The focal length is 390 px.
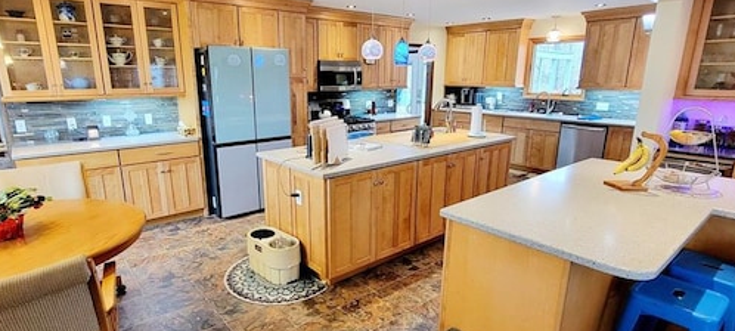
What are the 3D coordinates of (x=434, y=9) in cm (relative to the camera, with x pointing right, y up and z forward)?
(85, 201, 519)

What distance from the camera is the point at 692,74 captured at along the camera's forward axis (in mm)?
3623

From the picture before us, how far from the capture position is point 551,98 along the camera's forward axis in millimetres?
6110

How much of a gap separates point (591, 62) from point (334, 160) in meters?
4.43

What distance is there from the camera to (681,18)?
342 cm

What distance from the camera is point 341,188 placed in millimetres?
2577

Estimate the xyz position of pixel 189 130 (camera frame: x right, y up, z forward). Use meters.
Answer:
(-1.87, 0.36, 4.02)

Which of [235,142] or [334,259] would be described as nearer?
[334,259]

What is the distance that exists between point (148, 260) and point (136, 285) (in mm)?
422

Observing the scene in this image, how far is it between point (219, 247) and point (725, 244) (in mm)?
3379

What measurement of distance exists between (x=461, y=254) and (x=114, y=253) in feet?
5.06

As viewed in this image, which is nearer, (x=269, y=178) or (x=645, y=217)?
(x=645, y=217)

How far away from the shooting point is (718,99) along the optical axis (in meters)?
3.60

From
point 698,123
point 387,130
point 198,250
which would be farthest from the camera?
point 387,130

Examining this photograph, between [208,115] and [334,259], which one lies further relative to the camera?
[208,115]

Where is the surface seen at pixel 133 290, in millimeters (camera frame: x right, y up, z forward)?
(-1643, -874, 2644)

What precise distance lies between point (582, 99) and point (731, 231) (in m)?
4.18

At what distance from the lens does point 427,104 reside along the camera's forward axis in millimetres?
7189

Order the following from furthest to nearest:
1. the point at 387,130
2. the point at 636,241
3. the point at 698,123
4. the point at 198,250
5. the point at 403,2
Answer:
the point at 387,130 → the point at 403,2 → the point at 698,123 → the point at 198,250 → the point at 636,241

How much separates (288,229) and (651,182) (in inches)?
91.2

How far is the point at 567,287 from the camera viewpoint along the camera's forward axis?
1.47 m

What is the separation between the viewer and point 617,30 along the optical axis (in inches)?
204

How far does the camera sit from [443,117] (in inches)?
277
